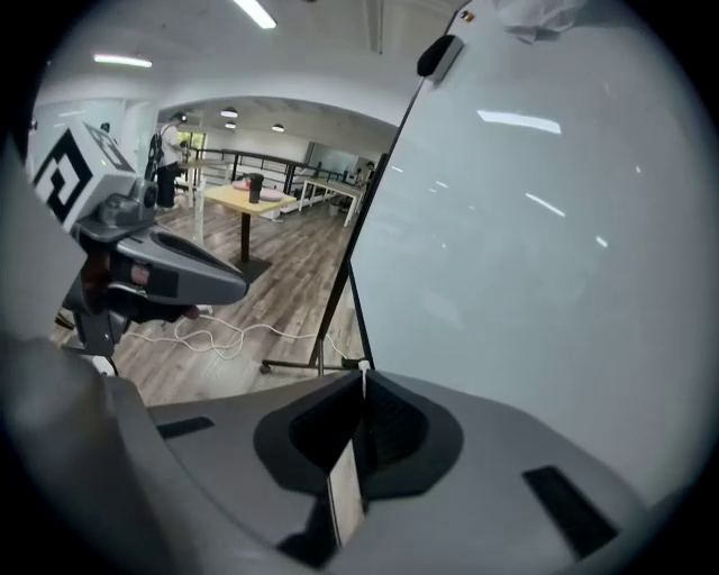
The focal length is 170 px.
Input: Depth ordering question: the surface at (319, 258) in front of the surface at (434, 224) relative to the camera? Write 1 for yes and 0 for no.
Output: 0
Input: So how far away from us is the surface at (494, 338) in this picture? I need it in m.
Output: 0.12 m.
Input: i need the depth for the surface at (296, 216)
I need it in m.
Output: 2.98 m.
Input: Which object, the surface at (242, 329) or the surface at (233, 186), has more distance to the camera?
Output: The surface at (233, 186).
Input: 0.4 m — is the surface at (467, 202) closer than that to the camera? Write 1 for yes and 0 for no.
Output: 1
Input: dist the surface at (233, 186) to the surface at (242, 329)? I need it in m.
Output: 1.22 m.
